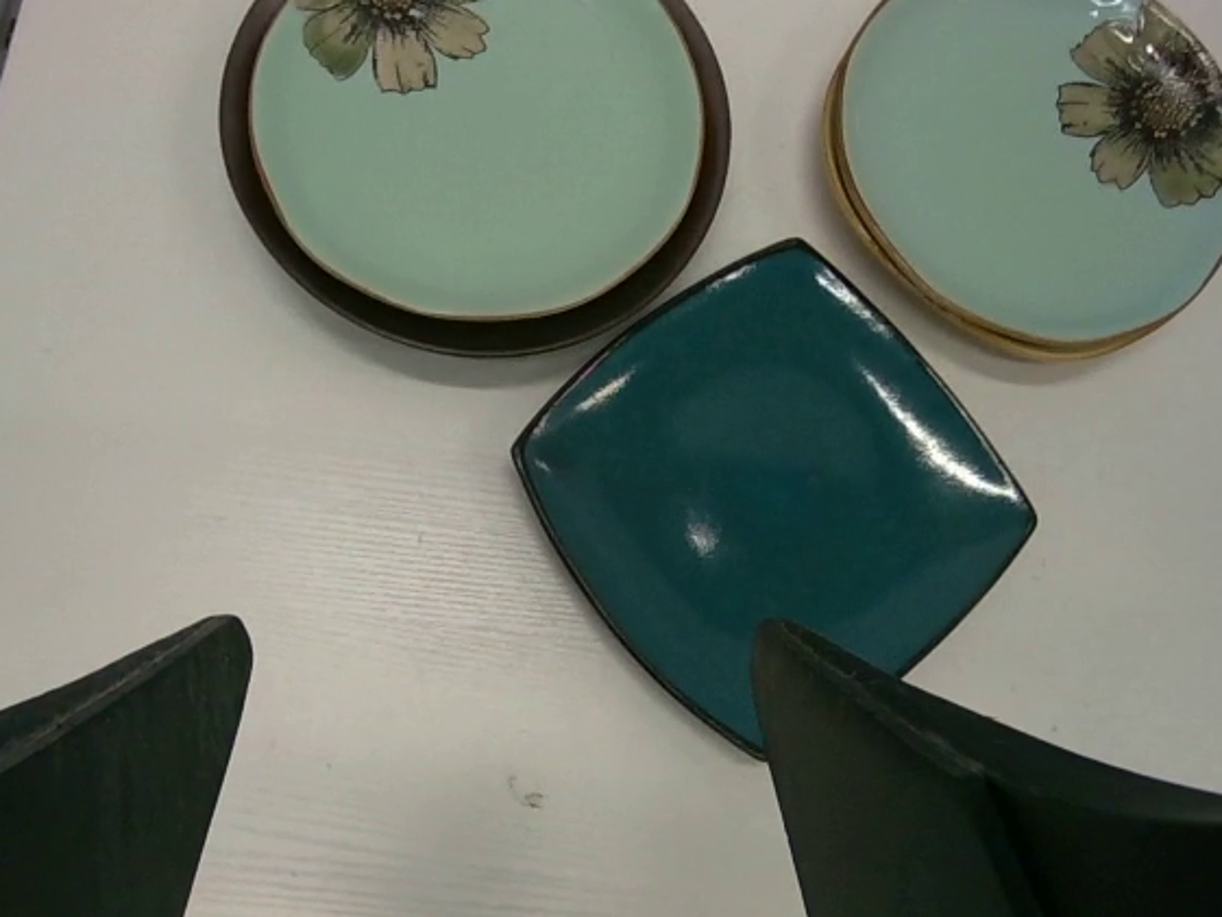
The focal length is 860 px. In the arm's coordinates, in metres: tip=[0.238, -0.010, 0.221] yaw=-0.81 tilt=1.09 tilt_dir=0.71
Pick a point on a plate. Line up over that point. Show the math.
Plate: pixel (761, 458)
Going straight down, the gripper lands at: (473, 680)
Offset right in the picture ≈ 0.120 m
Offset up in the picture ≈ 0.093 m
Picture right, in the arm's axes = (cos(yaw), sin(yaw)) = (cos(-0.81), sin(-0.81)) = (0.689, -0.724)
Picture up, in the arm's axes = (-sin(yaw), cos(yaw)) = (0.724, 0.689)
Move = offset right × picture right + offset up × picture up = 0.120 × (0.689, -0.724) + 0.093 × (0.724, 0.689) = (0.150, -0.023) m
Target = tip + move = (0.238, -0.010) + (0.150, -0.023) = (0.388, -0.033) m
Length of the move = √(0.150² + (-0.023)²) = 0.152 m
Lined up to begin with (within 0.02 m)? 0.152 ≥ 0.02, so no
